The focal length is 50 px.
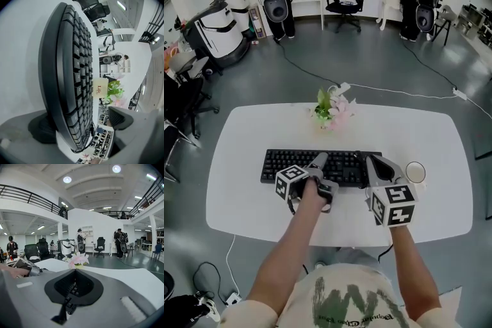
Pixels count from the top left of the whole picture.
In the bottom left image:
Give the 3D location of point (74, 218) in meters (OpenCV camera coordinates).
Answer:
(-0.504, -1.970, 3.156)

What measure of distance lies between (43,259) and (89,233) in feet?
8.99

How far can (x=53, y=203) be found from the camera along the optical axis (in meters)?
2.12

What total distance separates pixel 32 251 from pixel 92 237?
10.082 ft

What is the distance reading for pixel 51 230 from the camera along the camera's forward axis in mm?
4228

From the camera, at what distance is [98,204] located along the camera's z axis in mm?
4432

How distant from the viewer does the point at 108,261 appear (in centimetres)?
196.8

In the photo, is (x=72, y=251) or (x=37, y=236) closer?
(x=72, y=251)

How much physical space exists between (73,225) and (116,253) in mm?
3338

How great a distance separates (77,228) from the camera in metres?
3.19

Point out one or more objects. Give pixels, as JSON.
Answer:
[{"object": "keyboard", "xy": [72, 289]}]

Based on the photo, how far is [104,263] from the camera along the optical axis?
1834 mm

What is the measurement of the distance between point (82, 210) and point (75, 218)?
0.71 meters

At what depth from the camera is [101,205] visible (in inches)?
180.88

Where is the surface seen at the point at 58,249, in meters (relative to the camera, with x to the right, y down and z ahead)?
(-1.227, 0.183, 2.376)

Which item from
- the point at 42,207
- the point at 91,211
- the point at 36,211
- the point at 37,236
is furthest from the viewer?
the point at 37,236

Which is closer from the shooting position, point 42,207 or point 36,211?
point 36,211

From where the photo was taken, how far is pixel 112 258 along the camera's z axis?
2.13 m
